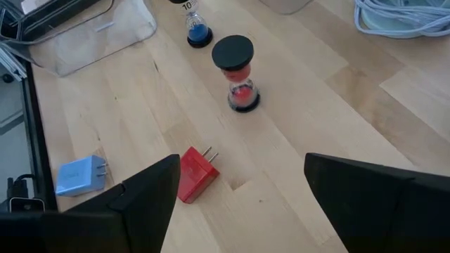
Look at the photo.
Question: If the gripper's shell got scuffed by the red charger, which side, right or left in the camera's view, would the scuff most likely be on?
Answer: left

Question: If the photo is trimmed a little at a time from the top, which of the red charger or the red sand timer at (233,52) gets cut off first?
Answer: the red sand timer

